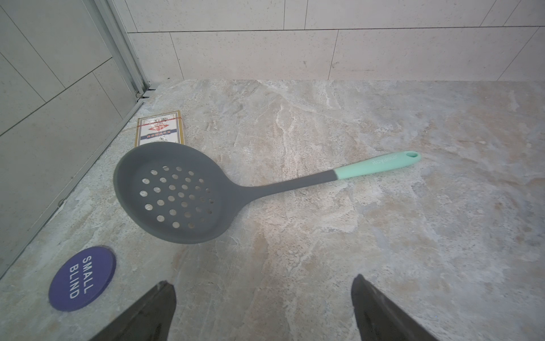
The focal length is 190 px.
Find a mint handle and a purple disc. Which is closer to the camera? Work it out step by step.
Mint handle: at (396, 160), depth ≈ 21.7 cm
Purple disc: at (82, 278), depth ≈ 15.7 cm
Compare the depths: 15.7 < 21.7
Answer: purple disc
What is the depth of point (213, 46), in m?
0.364
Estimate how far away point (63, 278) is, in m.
0.158
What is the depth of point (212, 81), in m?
0.371
